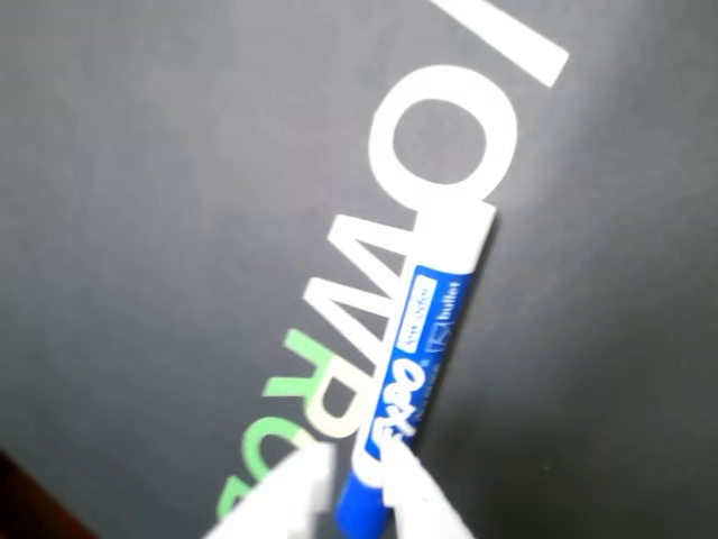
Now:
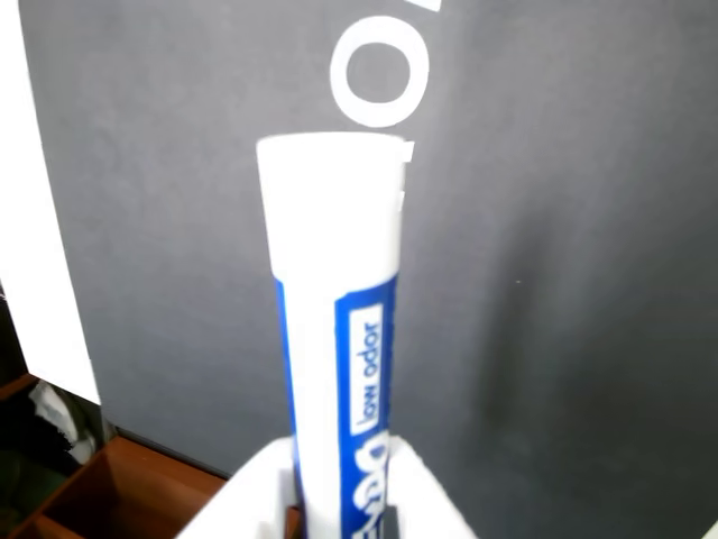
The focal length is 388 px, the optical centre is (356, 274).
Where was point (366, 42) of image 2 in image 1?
[432, 97]
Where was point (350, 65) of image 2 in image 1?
[401, 120]
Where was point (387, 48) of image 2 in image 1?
[459, 112]
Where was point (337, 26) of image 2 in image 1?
[397, 63]
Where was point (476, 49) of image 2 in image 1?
[585, 150]
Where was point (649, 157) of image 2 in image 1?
out of view
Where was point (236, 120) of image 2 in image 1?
[229, 144]
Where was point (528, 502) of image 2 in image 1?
out of view
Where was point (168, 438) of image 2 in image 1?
[59, 484]
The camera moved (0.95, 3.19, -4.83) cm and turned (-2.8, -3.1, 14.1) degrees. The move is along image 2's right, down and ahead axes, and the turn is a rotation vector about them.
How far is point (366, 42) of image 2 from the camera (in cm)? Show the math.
Match in image 1: (432, 97)
Lens distortion: small
Without the rotation = (432, 97) rotated by (2.8, 3.1, -14.1) degrees = (406, 56)
Disparity in x = 406 - 366 = 40 px
Pixels from centre = 406 - 356 = 50 px
Depth = (focal length * move right - pixels from centre * move ahead) / disparity = (388 * 0.95 - 50 * (-4.83)) / 40 = (368.6 - (-241.5)) / 40 = 610.1 / 40 = 15.3 cm
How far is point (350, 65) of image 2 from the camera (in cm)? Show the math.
Match in image 1: (401, 120)
Lens distortion: small
Without the rotation = (401, 120) rotated by (2.8, 3.1, -14.1) degrees = (381, 88)
Disparity in x = 381 - 350 = 31 px
Pixels from centre = 381 - 356 = 25 px
Depth = (focal length * move right - pixels from centre * move ahead) / disparity = (388 * 0.95 - 25 * (-4.83)) / 31 = (368.6 - (-120.75)) / 31 = 489.35 / 31 = 15.8 cm
